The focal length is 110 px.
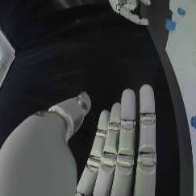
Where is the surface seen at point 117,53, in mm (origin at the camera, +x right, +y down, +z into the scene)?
(147, -262, 812)

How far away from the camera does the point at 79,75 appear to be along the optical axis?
0.780 meters

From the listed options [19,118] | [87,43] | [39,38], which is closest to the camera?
[19,118]

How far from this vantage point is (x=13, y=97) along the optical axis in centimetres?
86.3

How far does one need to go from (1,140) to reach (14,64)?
3.130 feet

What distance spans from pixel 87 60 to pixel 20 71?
0.811 m

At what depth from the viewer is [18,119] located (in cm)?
70.9

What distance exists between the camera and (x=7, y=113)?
77.4 cm

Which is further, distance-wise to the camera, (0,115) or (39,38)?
(39,38)

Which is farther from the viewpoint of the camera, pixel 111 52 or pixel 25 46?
pixel 25 46

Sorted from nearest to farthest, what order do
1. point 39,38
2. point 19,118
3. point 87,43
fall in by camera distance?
point 19,118 < point 87,43 < point 39,38

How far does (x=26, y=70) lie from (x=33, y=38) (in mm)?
538

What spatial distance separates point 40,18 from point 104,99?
117.2cm

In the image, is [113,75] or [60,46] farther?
[60,46]

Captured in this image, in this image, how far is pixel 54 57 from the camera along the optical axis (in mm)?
973

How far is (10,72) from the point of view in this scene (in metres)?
1.141

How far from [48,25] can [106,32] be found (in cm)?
74.1

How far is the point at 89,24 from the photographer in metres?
1.121

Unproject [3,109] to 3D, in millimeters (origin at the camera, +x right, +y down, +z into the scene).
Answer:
(-918, 36, 820)

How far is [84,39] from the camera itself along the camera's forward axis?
0.993 m

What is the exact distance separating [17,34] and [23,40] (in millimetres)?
127

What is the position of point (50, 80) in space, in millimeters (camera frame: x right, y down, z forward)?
(-371, -127, 831)

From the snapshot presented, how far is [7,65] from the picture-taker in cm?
120.8
